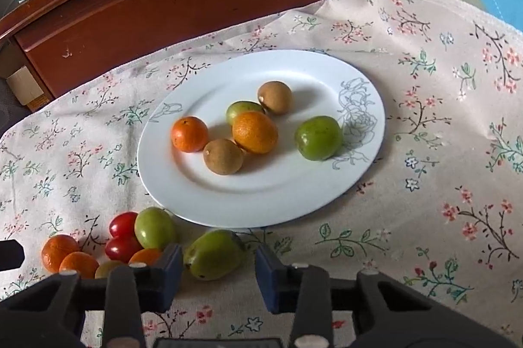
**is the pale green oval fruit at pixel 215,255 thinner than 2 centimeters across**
No.

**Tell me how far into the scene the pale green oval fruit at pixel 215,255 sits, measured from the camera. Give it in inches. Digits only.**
6.8

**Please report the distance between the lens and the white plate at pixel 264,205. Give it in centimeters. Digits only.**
19.9

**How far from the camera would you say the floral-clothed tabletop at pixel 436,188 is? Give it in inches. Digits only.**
6.6

